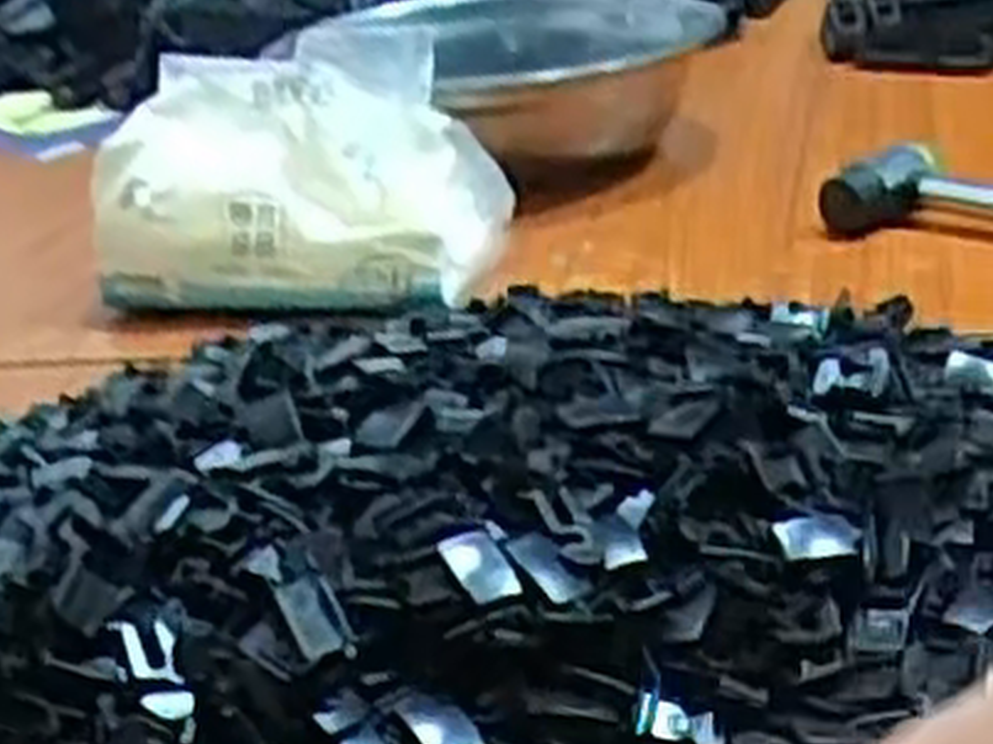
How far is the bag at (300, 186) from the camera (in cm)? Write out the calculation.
Endpoints: (89, 186), (512, 186)
Actual size: about 15.4 cm
Size in pixels = 512 - 89 = 423 px
Focal length: about 1660 px
Depth = focal length * actual size / size in pixels = 1660 * 15.4 / 423 = 60.4 cm
